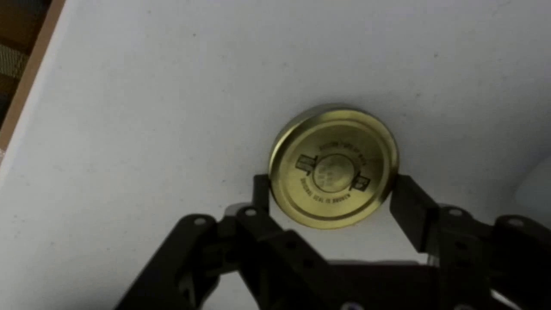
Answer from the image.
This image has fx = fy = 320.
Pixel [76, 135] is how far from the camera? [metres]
Roughly 0.163 metres.

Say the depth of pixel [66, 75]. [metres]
Roughly 0.155 metres.

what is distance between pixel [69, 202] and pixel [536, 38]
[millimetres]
Roughly 267 millimetres.

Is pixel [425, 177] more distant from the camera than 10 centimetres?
Yep.

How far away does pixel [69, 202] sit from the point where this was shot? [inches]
Roughly 6.8 inches.

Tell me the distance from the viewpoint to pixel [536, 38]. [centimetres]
Roughly 16.8 centimetres.

